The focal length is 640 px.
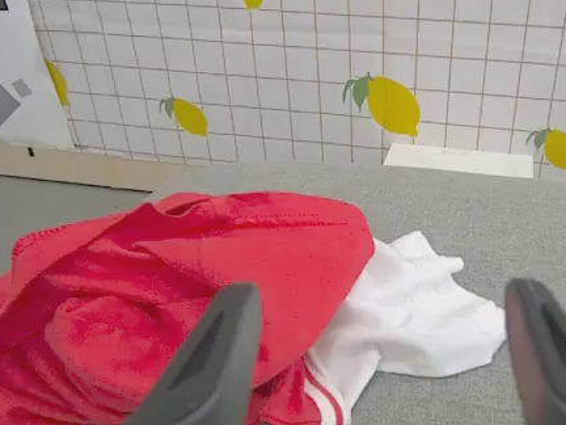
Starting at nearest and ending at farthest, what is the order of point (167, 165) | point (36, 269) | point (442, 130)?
point (36, 269) < point (442, 130) < point (167, 165)

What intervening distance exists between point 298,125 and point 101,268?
80.2 cm

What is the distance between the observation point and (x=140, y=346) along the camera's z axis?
10.01 inches

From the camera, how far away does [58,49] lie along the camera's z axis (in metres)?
1.114

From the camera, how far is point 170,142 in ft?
3.750

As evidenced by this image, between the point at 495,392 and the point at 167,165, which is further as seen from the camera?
the point at 167,165

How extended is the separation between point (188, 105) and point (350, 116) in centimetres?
27.3

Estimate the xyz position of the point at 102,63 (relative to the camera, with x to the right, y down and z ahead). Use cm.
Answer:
(-28.9, -24.0, 110.1)

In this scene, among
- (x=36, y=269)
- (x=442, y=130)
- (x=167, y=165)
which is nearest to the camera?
(x=36, y=269)

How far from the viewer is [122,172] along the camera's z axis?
1212mm

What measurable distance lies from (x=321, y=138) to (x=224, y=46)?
20.3cm

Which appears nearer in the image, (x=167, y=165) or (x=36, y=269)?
(x=36, y=269)

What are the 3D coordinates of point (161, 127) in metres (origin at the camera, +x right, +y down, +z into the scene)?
(-0.203, -0.142, 1.135)

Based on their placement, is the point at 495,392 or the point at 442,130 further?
the point at 442,130

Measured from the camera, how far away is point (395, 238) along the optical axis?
39.4 cm

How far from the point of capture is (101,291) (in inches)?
10.43

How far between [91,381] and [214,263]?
6.4 cm

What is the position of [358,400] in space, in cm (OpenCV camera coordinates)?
(3.3, 8.4, 28.1)

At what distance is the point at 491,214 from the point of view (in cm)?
41.0

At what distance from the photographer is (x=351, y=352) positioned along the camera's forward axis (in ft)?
0.976

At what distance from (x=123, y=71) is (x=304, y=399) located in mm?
930

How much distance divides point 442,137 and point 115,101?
54.8 cm

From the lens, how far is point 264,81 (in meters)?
1.029
